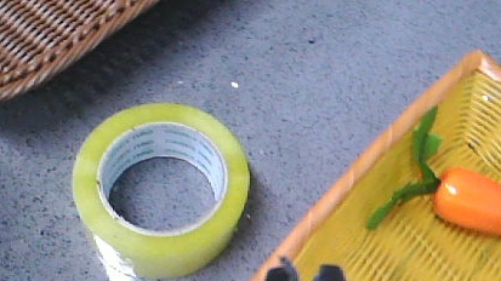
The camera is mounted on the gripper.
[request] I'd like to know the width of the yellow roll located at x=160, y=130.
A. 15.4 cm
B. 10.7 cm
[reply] B. 10.7 cm
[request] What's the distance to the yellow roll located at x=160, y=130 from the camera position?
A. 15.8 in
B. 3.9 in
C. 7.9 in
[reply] A. 15.8 in
